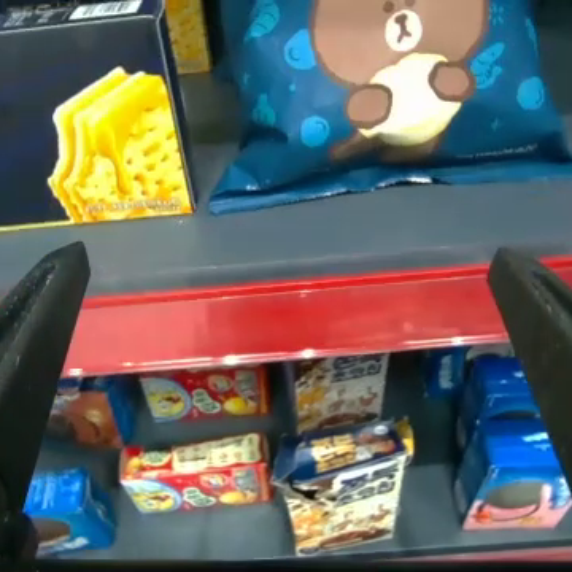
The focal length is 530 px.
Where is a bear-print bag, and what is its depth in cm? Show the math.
Location: (394, 94)
Edge pixels: (240, 106), (552, 106)
Size in pixels = 552 − 240 = 312 px
Physical size ≈ 16.0 cm
Distance = focal length × physical size / size in pixels = 530 × 16.0 / 312 = 27.2 cm
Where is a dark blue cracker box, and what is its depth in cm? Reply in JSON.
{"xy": [13, 112], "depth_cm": 25.2}
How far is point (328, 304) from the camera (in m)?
0.25
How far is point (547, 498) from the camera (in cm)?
50.9
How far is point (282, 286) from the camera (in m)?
0.25
